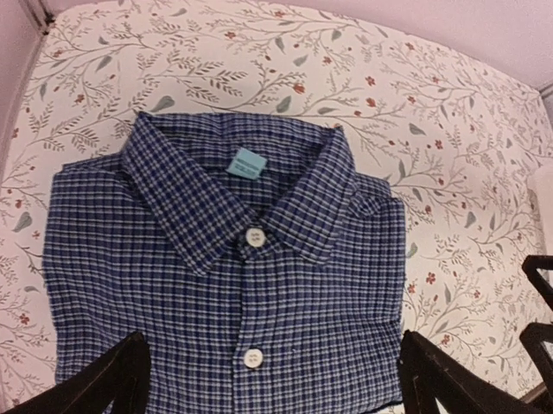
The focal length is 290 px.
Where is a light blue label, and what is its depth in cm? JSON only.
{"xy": [248, 164], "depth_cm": 19.1}
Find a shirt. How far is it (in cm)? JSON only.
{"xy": [282, 325], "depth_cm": 17.8}
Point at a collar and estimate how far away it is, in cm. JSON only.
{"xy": [202, 217], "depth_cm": 17.3}
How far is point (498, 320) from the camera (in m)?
0.356
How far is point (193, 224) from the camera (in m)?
0.172
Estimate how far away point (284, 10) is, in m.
0.396
